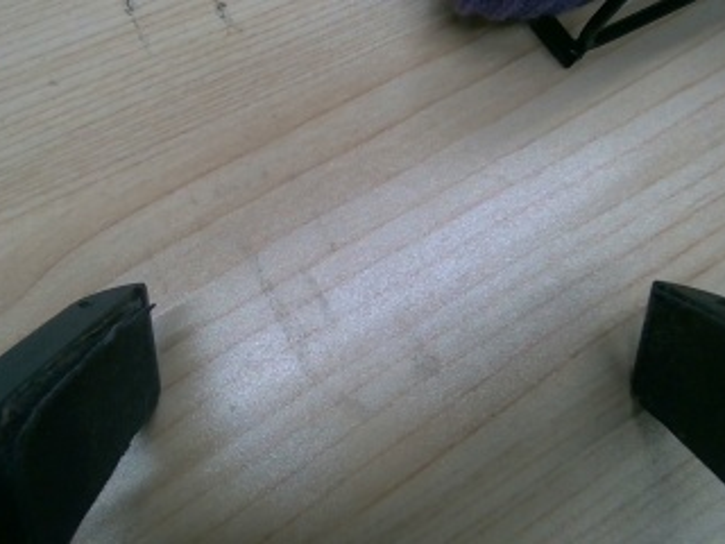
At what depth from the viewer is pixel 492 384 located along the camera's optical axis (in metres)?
0.098

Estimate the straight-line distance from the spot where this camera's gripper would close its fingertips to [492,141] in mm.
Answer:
45

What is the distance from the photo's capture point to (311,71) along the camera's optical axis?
12.0 centimetres

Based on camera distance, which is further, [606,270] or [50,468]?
[606,270]

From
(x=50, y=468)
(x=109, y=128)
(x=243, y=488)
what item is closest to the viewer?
(x=50, y=468)

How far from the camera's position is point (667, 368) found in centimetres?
7.8

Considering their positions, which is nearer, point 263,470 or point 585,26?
point 263,470

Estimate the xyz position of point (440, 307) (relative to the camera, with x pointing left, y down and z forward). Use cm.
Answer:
(-1.6, 0.7, 10.3)

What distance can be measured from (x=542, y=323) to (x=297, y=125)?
0.230ft

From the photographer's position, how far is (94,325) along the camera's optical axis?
7.1 centimetres

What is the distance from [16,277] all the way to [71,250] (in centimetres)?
1.3

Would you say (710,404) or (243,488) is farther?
(243,488)

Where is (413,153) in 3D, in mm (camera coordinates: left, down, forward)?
(-12, -27, 114)

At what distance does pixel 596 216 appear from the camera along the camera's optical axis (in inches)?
4.31

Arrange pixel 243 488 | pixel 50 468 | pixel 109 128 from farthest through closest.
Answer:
pixel 109 128, pixel 243 488, pixel 50 468

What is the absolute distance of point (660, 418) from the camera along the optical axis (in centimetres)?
8.5

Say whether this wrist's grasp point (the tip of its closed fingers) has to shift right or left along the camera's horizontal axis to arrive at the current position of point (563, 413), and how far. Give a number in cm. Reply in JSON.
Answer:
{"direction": "right", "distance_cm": 3.4}

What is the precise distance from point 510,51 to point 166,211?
9.2 centimetres

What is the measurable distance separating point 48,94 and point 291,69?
2.36 inches

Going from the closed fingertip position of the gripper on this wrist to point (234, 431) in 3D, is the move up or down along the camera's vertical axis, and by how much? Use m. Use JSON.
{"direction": "down", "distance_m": 0.024}

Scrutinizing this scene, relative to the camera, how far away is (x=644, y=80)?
0.396ft

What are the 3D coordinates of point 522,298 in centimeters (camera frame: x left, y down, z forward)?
(-3.3, 0.5, 10.4)

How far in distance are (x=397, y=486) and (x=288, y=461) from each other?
21 millimetres

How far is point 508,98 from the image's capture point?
0.118m

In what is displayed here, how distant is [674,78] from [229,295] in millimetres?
117

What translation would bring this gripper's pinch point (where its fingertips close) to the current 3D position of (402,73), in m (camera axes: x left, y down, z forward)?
(-0.005, -0.056, 0.006)

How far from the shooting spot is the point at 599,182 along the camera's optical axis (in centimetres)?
11.2
